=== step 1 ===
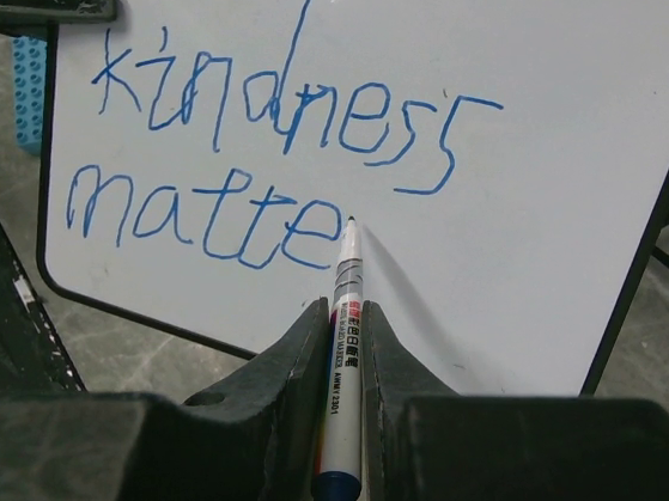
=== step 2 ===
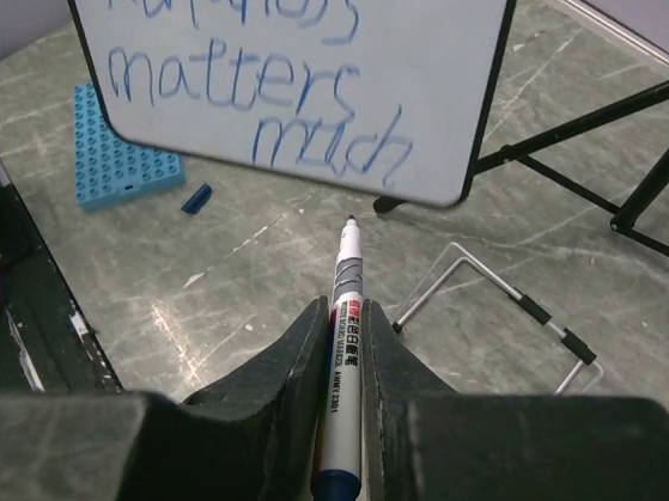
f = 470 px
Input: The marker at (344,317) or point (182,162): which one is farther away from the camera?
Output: point (182,162)
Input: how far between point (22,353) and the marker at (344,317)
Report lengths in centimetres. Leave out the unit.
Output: 50.4
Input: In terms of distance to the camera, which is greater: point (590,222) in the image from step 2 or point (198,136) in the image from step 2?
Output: point (590,222) in the image from step 2
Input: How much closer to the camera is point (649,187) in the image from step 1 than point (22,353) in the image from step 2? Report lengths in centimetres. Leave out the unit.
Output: 32.9
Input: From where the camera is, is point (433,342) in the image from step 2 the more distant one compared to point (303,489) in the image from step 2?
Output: yes
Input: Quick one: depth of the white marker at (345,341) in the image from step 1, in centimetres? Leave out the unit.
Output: 12.4
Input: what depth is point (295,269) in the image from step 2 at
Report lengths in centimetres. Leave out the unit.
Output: 50.8
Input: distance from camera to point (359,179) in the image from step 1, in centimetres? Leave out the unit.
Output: 21.1
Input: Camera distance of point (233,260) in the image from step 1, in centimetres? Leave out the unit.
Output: 23.5
